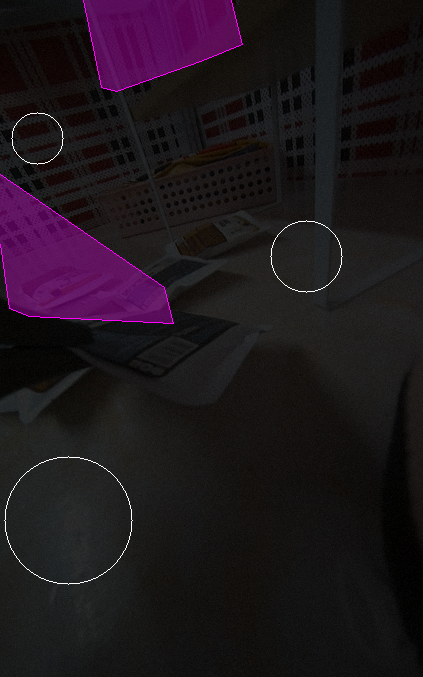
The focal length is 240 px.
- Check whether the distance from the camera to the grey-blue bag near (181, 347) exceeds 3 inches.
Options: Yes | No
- Yes
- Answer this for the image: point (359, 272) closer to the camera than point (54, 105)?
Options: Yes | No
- Yes
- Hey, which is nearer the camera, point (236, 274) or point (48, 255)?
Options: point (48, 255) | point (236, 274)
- point (236, 274)
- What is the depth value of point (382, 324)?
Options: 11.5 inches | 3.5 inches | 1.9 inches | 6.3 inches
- 6.3 inches
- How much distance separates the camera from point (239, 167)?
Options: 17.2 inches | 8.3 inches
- 17.2 inches
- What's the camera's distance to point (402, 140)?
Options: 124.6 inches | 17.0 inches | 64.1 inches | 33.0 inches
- 17.0 inches
